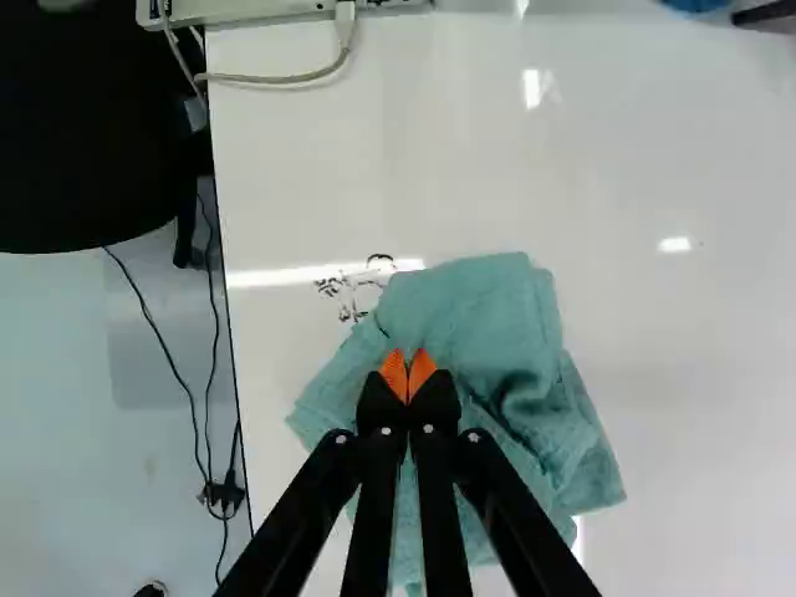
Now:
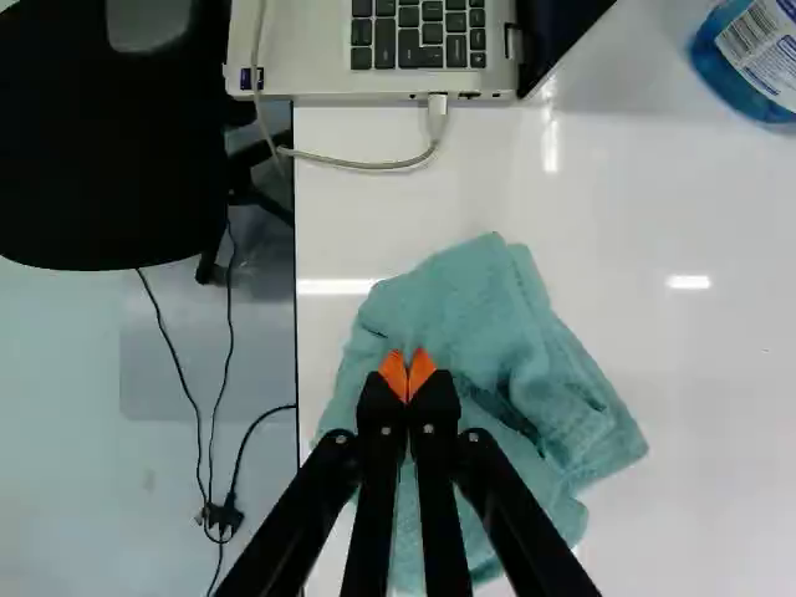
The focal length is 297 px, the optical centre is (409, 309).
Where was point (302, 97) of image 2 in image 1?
[211, 19]
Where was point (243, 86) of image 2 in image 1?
[152, 15]
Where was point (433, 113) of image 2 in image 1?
[341, 20]
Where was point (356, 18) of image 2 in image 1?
out of view
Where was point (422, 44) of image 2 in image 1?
out of view
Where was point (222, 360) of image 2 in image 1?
[209, 343]
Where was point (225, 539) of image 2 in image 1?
[229, 515]
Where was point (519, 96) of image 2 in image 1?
[430, 0]
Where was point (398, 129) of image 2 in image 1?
[309, 42]
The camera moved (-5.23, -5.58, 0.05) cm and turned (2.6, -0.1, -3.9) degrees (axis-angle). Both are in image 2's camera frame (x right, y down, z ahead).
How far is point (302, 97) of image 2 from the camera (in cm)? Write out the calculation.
In image 1: (211, 19)
Lens distortion: too large to triangulate
Estimated depth ≈ 22.2 cm
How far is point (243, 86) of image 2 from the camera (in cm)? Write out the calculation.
In image 1: (152, 15)
Lens distortion: too large to triangulate
Estimated depth ≈ 21.8 cm
